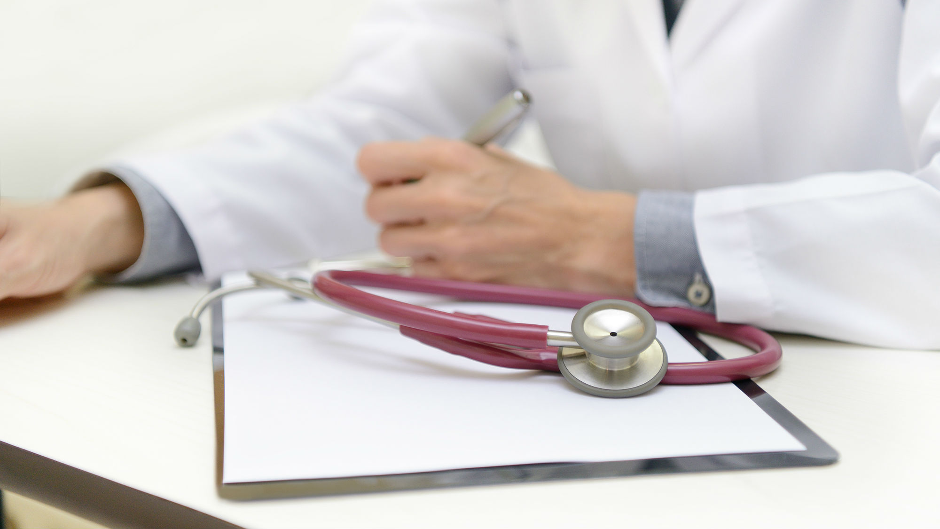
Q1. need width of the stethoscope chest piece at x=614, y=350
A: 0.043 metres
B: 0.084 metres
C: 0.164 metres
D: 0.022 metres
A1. A: 0.043 metres

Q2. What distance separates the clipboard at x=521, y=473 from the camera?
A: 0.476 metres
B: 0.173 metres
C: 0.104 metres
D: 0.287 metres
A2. D: 0.287 metres

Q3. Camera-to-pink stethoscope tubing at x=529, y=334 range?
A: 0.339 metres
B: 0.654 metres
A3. A: 0.339 metres

